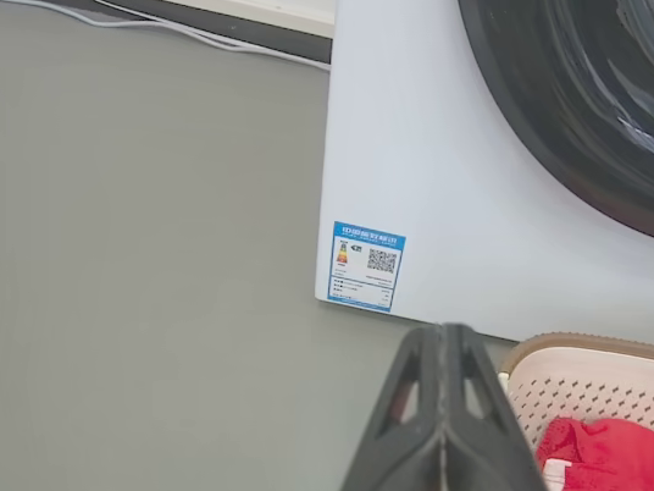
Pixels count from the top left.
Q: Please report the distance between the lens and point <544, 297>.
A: It's about 58.3 centimeters away.
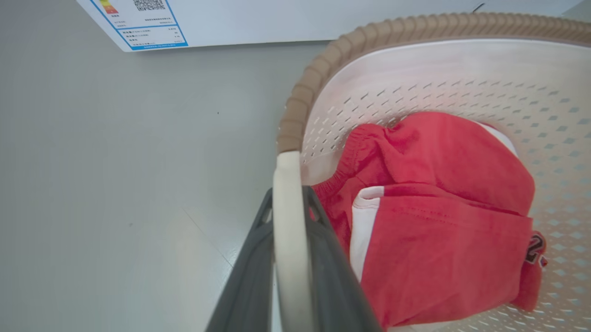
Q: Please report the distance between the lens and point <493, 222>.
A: It's about 17.1 centimeters away.
